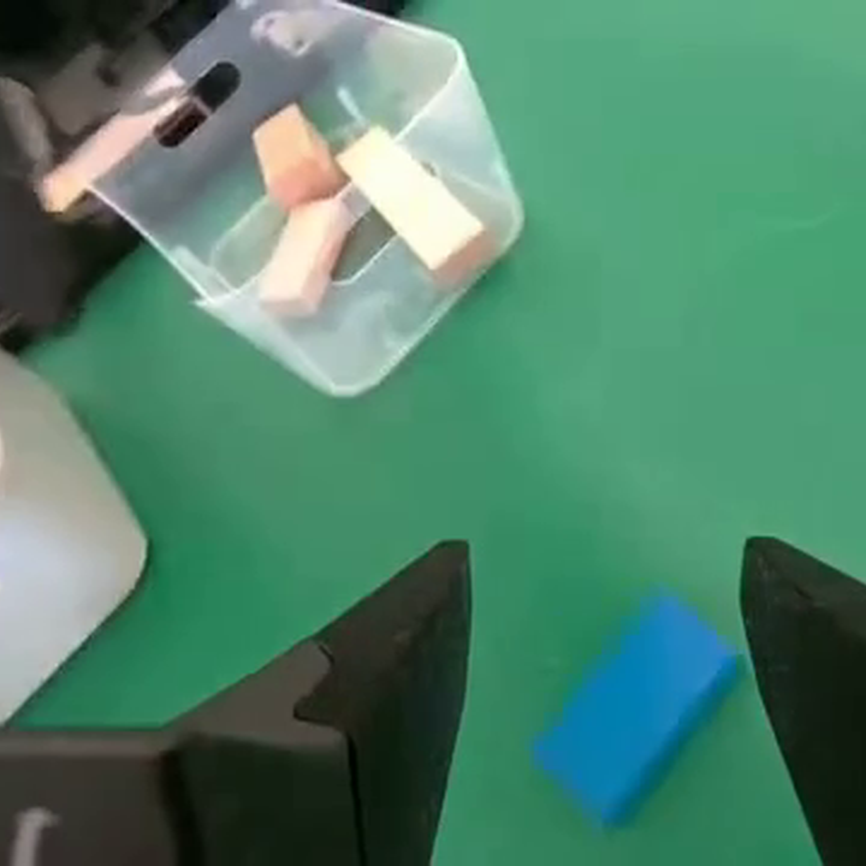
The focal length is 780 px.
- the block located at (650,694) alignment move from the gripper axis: 0.9 inches to the right and 3.4 inches down
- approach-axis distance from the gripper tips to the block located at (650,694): 3.2 inches
